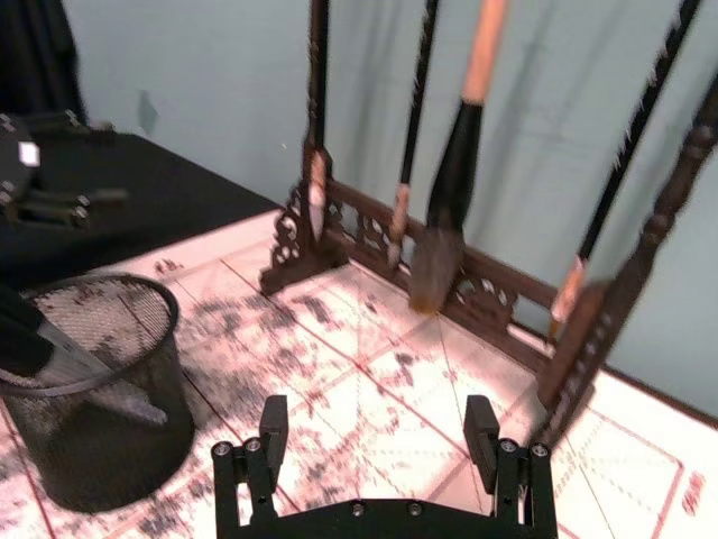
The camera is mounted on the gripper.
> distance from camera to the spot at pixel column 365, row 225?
approximately 35 cm
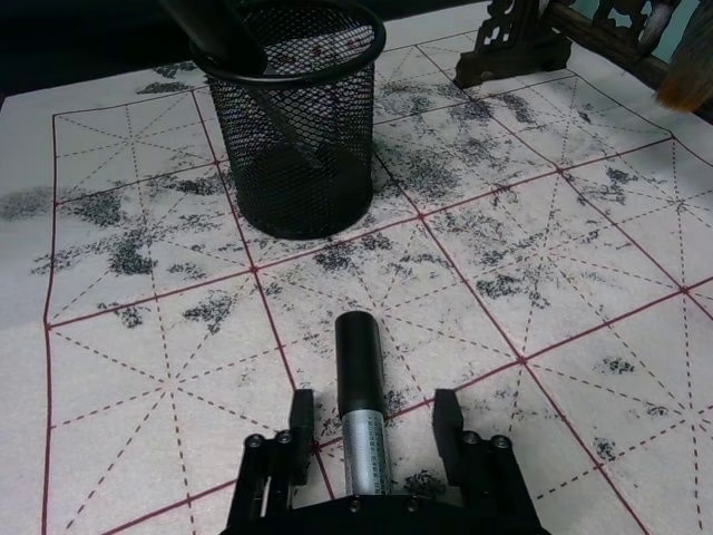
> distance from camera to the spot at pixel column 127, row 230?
approximately 25 cm
